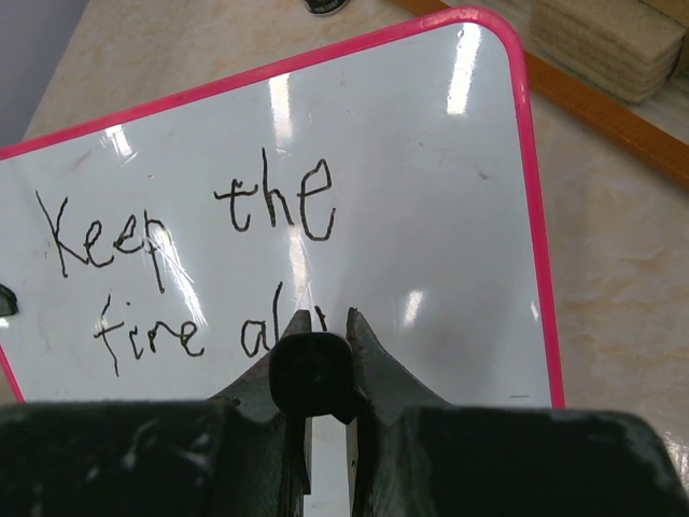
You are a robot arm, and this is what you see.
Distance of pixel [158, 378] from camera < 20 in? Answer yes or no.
Yes.
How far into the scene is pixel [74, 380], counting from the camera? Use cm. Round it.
27 cm.
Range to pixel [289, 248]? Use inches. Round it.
8 in.
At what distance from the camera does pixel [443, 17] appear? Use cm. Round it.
17 cm.
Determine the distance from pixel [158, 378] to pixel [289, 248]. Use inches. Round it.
5 in.
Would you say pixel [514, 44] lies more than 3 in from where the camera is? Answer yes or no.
Yes.
